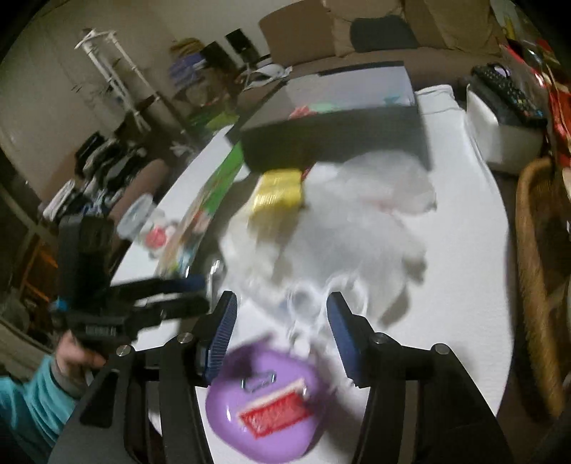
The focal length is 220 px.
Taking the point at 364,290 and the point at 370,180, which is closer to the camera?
the point at 364,290

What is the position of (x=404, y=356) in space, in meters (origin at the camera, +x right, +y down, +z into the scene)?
(0.046, 0.044, 0.063)

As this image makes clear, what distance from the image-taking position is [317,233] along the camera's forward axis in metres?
0.209

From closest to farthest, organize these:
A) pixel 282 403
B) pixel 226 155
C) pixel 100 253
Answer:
pixel 100 253
pixel 282 403
pixel 226 155

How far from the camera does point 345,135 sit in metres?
0.271

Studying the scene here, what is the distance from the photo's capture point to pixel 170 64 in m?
1.366

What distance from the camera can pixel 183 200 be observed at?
1.766 feet

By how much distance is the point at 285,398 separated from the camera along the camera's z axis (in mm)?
182

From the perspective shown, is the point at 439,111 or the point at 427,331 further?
the point at 439,111

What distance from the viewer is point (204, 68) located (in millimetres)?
1395

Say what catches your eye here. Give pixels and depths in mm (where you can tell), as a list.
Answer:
- white box (499, 131)
- wicker basket (535, 285)
- black container box (332, 131): 275 mm
- brown sofa (429, 62)

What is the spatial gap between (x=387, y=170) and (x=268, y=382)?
282mm

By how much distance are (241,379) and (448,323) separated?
0.766ft

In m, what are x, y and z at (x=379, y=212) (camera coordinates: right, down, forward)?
(0.093, -0.022, 0.191)

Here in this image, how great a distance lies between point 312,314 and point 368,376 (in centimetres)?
13.6

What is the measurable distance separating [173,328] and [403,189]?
39.3 cm

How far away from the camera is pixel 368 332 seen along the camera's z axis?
0.258ft

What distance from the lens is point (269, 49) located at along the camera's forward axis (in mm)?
1177
